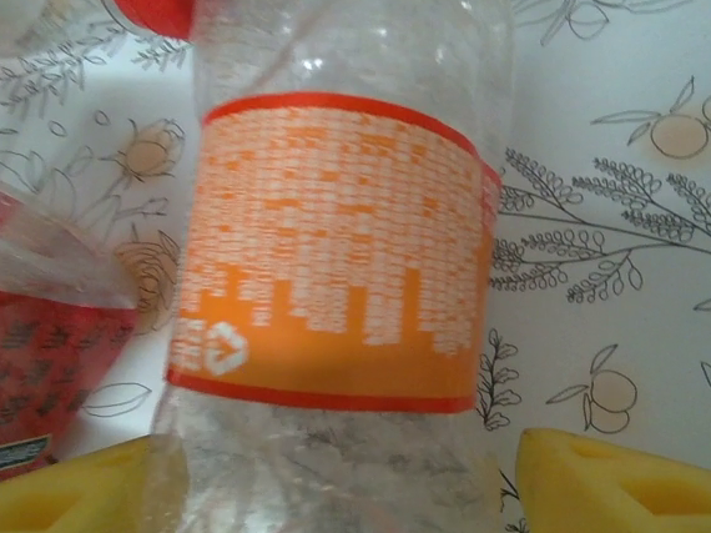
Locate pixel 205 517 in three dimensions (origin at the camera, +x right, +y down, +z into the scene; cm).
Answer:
(-2.0, 3.4, 6.5)

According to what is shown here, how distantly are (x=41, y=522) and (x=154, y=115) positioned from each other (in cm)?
10.9

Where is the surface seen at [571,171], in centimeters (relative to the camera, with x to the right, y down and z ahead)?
(5.1, -2.2, 11.5)

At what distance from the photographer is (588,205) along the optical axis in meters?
0.113

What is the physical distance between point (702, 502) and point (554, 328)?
0.047 m

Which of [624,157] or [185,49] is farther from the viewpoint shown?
[185,49]

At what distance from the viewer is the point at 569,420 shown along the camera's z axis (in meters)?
0.107

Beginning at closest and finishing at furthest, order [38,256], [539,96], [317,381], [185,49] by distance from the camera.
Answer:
[317,381] → [38,256] → [539,96] → [185,49]

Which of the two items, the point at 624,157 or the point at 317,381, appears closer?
the point at 317,381

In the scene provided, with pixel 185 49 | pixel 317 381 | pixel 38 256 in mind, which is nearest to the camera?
pixel 317 381

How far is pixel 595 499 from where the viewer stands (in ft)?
0.217

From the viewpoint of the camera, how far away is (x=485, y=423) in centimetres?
11.0

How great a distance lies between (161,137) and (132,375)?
0.219ft

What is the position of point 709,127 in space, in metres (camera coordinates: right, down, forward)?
(0.080, -0.031, 0.111)

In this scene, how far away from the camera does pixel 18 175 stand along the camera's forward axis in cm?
14.7

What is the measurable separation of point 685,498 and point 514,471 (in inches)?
1.63

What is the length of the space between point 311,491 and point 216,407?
1.7cm

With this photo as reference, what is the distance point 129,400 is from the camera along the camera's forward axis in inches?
5.02

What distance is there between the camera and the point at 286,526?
0.062 metres

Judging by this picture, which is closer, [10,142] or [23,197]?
[23,197]

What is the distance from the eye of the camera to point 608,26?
0.119 metres

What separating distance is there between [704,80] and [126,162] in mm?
150

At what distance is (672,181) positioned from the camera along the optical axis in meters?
0.111
